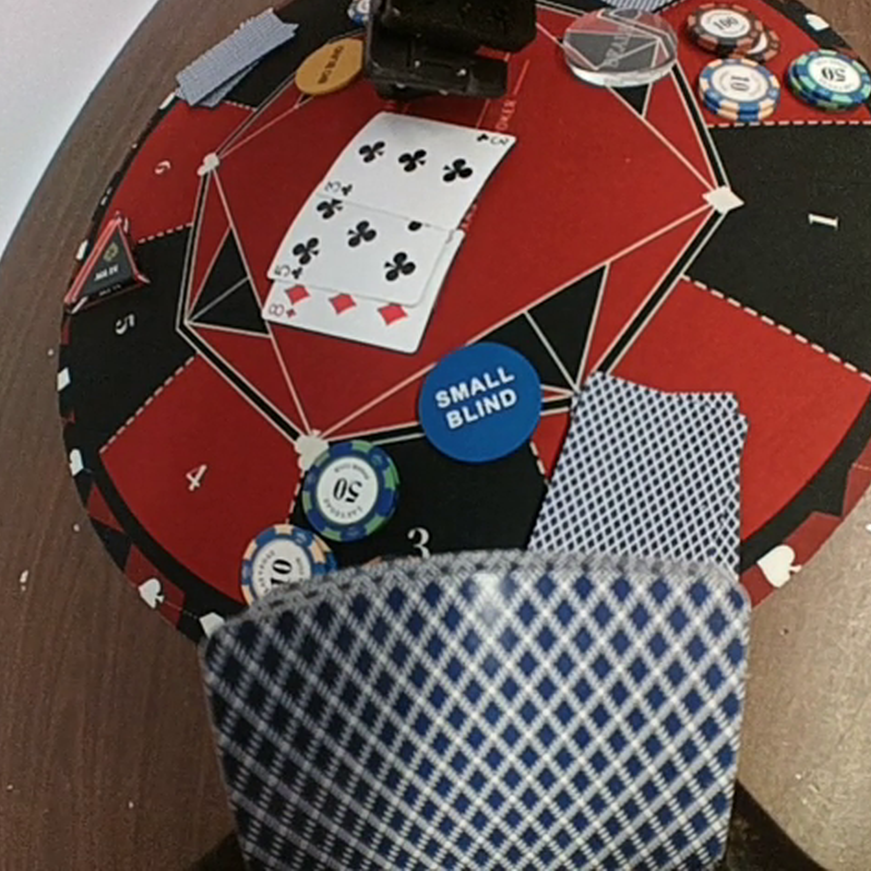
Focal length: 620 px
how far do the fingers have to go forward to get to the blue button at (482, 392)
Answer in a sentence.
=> Projected onto the approach axis, the distance from the fingertips to the blue button at (482, 392) comes to 16.3 centimetres.
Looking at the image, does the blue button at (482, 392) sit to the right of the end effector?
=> No
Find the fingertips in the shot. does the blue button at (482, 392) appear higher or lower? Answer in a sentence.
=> In the shot, the blue button at (482, 392) appears higher than the fingertips.
